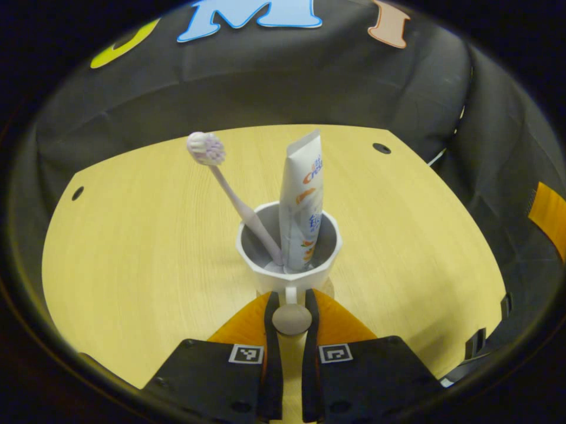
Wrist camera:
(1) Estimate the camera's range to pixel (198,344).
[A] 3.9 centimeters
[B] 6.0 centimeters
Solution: B
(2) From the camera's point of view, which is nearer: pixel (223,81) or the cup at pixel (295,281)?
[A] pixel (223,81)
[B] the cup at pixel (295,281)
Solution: B
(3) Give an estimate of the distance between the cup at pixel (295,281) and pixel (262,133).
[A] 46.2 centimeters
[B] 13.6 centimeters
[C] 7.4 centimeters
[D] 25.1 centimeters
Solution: A
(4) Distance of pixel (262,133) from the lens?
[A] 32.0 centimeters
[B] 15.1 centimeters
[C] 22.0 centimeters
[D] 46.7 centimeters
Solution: D
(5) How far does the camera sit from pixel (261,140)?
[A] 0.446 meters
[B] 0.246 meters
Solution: A
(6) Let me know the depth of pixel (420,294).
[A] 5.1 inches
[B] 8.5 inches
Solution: B
